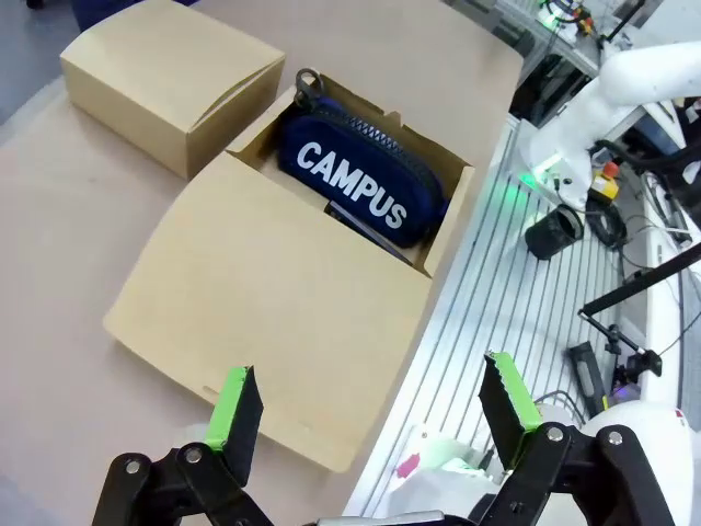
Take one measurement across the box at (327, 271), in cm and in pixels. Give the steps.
Physical size ≈ 26.0 cm
Edge pixels: (184, 191), (419, 323)
Size in pixels = sqrt((419 - 184)^2 + (323 - 191)^2) = 270 px
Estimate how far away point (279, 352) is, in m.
0.324
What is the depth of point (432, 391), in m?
0.565
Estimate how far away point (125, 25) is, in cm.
38.6
